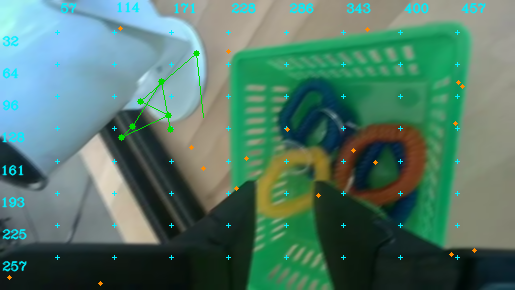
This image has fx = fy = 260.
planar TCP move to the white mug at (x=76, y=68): Left 12.3 cm, up 4.7 cm.
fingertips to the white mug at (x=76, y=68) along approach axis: 6.9 cm.
